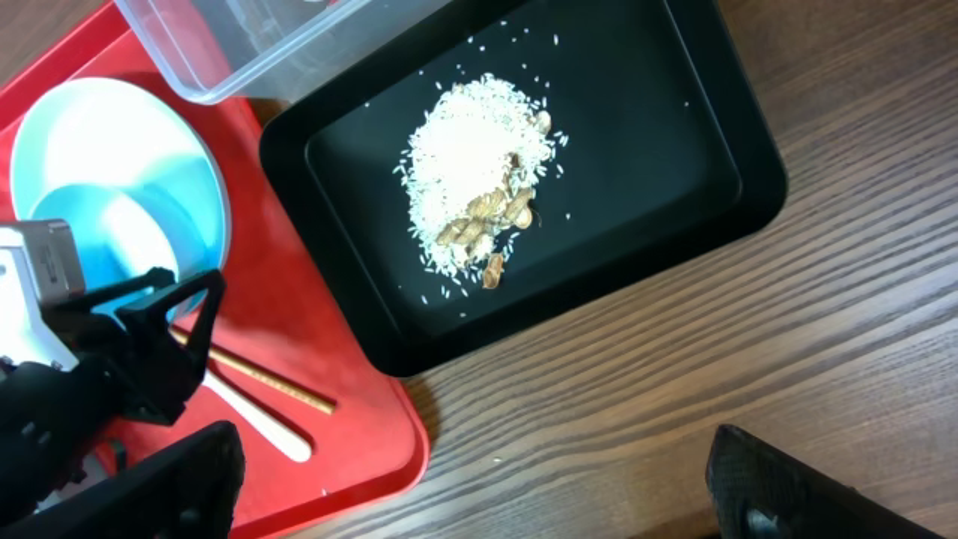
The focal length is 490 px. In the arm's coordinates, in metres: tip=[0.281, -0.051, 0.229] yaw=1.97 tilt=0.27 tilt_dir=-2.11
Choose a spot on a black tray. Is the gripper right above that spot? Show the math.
Black tray: at (669, 187)
Spot straight below the gripper: (533, 248)
Offset right in the image ~ 0.082 m
Offset up in the image ~ 0.041 m
Image right, in the arm's axes = (cos(yaw), sin(yaw)) = (cos(1.97), sin(1.97)) = (-0.389, 0.921)
Image up, in the arm's axes = (-sin(yaw), cos(yaw)) = (-0.921, -0.389)
Move = offset right * image right + offset up * image up = 0.082 * (-0.389, 0.921) + 0.041 * (-0.921, -0.389) = (-0.070, 0.060) m
Target = tip + move = (0.281, -0.051) + (-0.070, 0.060) = (0.211, 0.009) m
Length of the move = sqrt((-0.070)**2 + 0.060**2) = 0.092 m
Lined up (within 0.02 m)? 0.092 >= 0.02, so no
